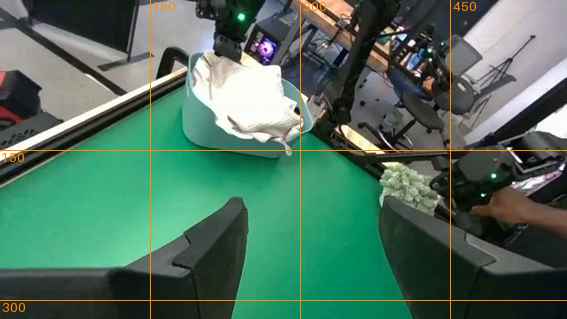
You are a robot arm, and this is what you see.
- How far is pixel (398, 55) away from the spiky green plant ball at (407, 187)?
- 1.89 metres
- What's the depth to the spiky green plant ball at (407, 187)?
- 0.70 metres
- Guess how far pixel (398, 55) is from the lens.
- 2.26 metres
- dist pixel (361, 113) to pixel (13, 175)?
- 3.15 metres
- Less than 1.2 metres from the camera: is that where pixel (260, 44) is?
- No
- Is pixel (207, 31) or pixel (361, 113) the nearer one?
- Pixel (207, 31)
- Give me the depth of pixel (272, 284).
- 0.49 metres
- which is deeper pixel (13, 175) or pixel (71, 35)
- Pixel (71, 35)
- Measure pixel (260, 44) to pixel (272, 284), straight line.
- 2.05 metres
